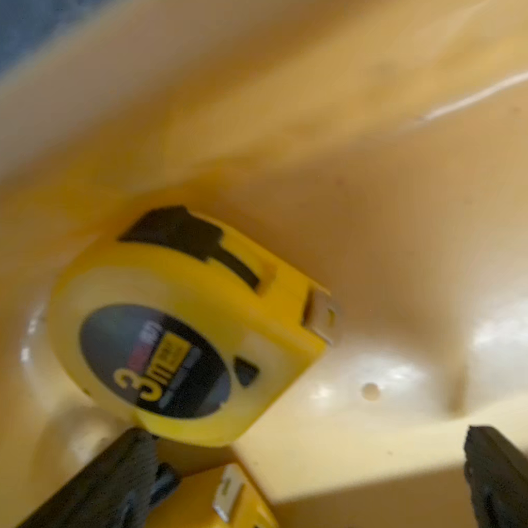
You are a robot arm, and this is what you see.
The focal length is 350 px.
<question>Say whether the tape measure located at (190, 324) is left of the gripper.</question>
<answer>yes</answer>
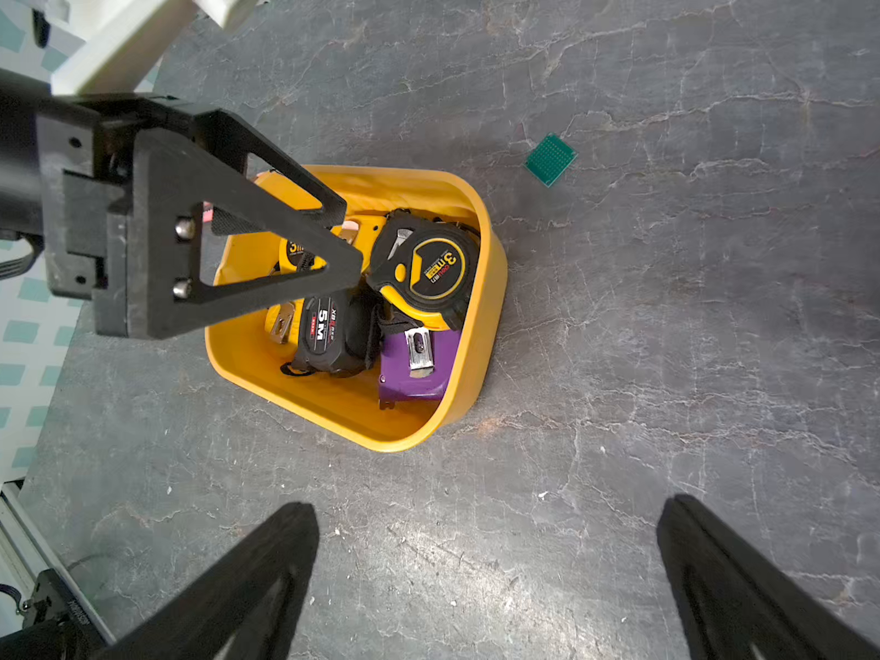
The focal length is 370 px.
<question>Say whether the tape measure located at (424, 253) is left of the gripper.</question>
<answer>yes</answer>
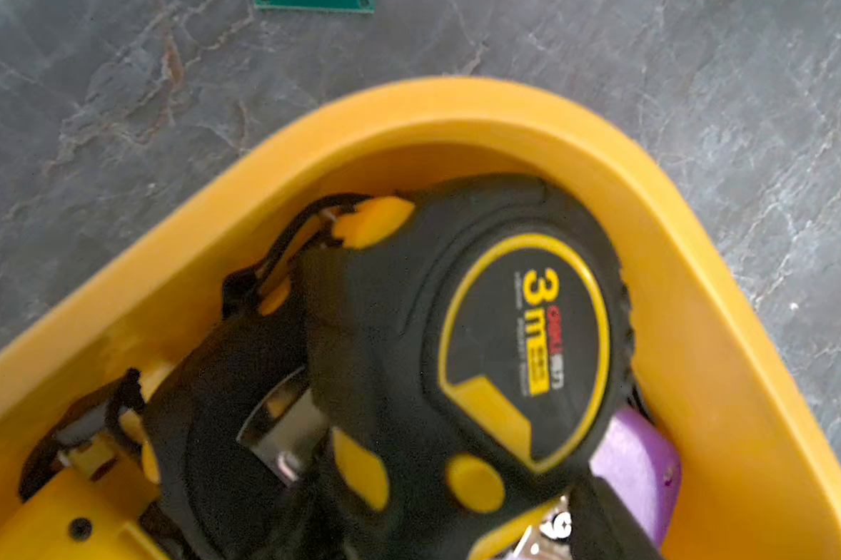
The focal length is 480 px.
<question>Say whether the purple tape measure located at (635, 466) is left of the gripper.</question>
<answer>no</answer>
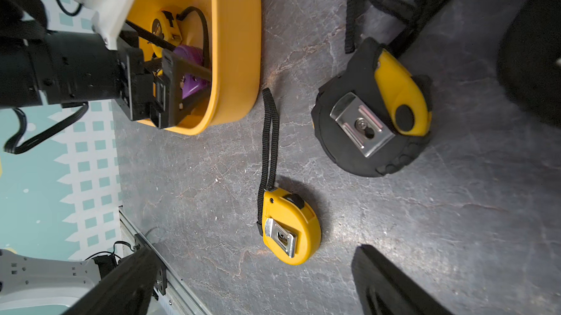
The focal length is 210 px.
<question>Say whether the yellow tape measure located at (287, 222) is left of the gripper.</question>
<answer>no</answer>
